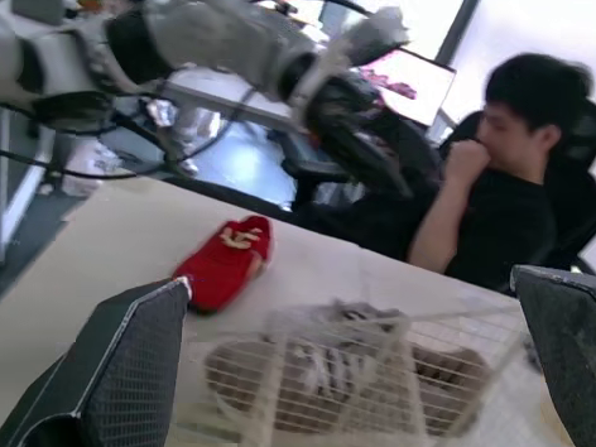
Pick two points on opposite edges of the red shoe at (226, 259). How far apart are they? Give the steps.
True size ≈ 7.1 cm
Edges: (208, 239), (247, 282)
Size in the image = √((247 − 208)² + (282 − 239)²) = 58 px
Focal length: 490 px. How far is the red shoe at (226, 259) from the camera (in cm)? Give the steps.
Distance from the camera = focal length × true size ÷ size in the image = 490 × 7.1 ÷ 58 = 60.0 cm
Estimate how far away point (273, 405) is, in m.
0.29
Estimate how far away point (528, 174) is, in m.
1.02
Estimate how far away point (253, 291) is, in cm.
63.1
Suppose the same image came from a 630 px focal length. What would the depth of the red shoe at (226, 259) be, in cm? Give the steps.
Distance from the camera = focal length × true size ÷ size in the image = 630 × 7.1 ÷ 58 = 77.1 cm
